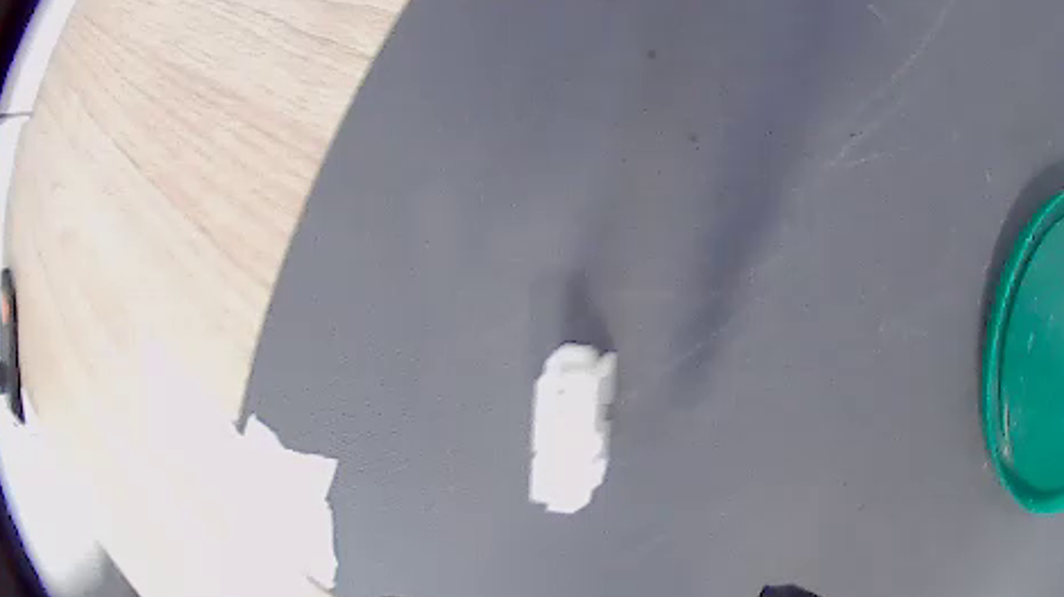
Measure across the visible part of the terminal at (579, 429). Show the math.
Real size ≈ 1.6 cm
Opposite edges: (532, 425), (609, 432)
Size in pixels = √((609 − 532)² + (432 − 425)²) = 77 px
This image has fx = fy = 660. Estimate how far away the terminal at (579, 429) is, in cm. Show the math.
Depth = focal length × real size ÷ size in pixels = 660 × 1.6 ÷ 77 = 13.7 cm
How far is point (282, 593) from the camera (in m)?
0.141
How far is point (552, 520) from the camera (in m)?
0.131
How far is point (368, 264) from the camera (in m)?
0.132
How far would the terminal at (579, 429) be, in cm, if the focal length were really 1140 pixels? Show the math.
Depth = focal length × real size ÷ size in pixels = 1140 × 1.6 ÷ 77 = 23.7 cm
